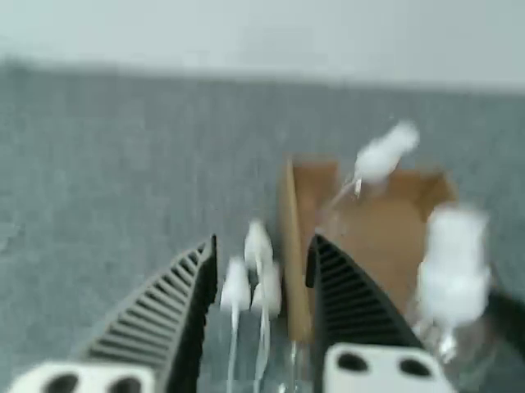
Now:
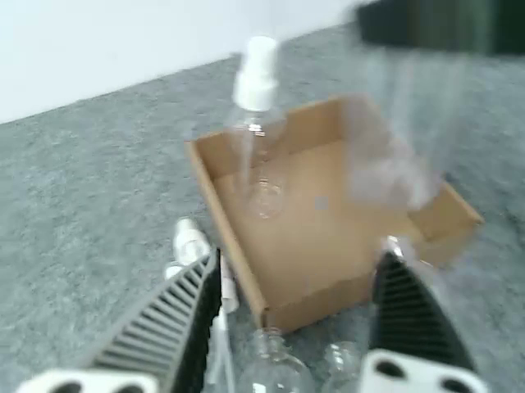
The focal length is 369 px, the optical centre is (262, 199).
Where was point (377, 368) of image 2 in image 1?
on the gripper
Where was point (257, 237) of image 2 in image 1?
hidden
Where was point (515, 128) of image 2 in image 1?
out of view
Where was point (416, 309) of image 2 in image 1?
on the gripper
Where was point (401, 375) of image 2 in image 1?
on the gripper
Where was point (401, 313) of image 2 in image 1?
on the gripper
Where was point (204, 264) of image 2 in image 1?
on the gripper
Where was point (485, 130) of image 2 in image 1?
out of view
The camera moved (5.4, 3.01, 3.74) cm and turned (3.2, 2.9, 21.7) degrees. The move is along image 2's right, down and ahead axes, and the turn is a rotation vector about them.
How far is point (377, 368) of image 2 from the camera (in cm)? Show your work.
Match in image 1: it moves with the camera, so can't triangulate
Depth ≈ 7.3 cm
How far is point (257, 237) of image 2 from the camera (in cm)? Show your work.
Match in image 1: hidden, so can't triangulate
Depth ≈ 28.1 cm
